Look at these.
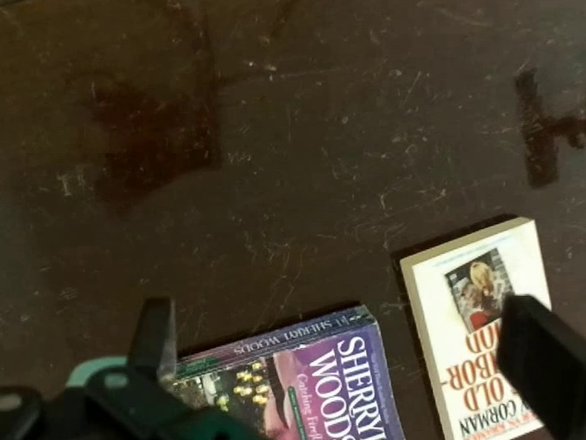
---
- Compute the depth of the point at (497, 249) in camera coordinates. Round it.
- 0.48 meters
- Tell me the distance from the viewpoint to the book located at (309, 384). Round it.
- 0.45 meters
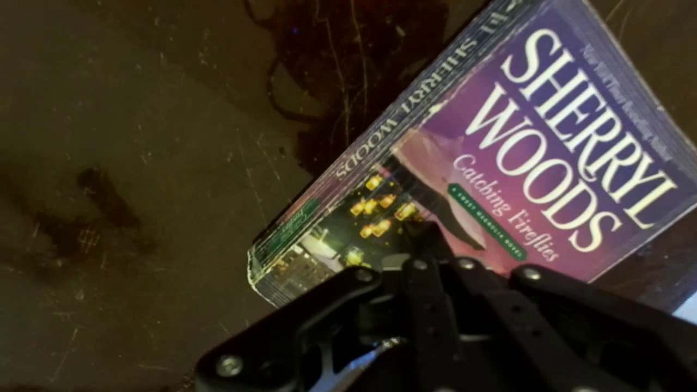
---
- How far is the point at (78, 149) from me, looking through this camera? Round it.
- 0.18 meters
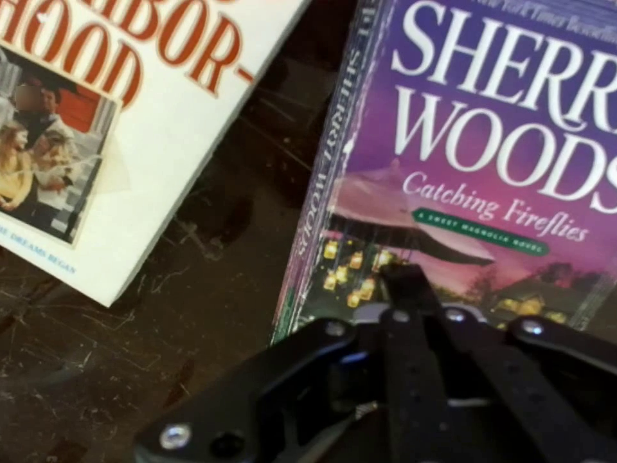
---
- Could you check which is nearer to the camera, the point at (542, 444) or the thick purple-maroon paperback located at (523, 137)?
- the point at (542, 444)
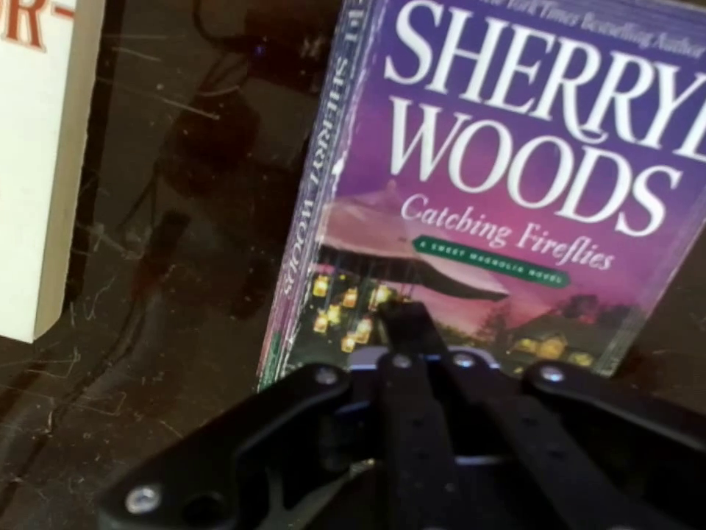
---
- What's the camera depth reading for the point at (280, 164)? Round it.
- 0.17 meters
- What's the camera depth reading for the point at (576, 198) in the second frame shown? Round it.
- 0.16 meters
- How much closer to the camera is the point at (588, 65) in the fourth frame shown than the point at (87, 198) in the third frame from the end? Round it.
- 0.05 meters
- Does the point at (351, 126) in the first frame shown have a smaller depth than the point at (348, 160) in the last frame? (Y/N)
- N
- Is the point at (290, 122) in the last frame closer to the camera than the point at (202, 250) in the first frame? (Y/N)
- Y
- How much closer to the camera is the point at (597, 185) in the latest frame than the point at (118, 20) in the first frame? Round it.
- 0.25 meters
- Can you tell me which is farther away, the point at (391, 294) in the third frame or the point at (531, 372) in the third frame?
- the point at (391, 294) in the third frame
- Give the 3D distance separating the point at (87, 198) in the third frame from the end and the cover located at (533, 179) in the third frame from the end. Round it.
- 0.20 meters
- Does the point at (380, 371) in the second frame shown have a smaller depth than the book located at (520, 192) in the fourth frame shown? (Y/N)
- Y
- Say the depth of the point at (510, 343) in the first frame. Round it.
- 0.16 meters
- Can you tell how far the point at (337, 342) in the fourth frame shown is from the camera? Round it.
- 0.17 meters
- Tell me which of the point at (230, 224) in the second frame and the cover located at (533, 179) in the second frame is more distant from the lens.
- the point at (230, 224) in the second frame
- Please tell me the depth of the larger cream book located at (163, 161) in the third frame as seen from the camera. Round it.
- 0.16 meters
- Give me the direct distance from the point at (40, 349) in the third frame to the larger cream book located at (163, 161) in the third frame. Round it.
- 0.12 meters
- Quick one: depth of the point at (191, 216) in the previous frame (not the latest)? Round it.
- 0.19 meters
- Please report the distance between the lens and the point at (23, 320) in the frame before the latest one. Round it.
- 0.21 meters
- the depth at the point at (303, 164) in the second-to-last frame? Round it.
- 0.18 meters
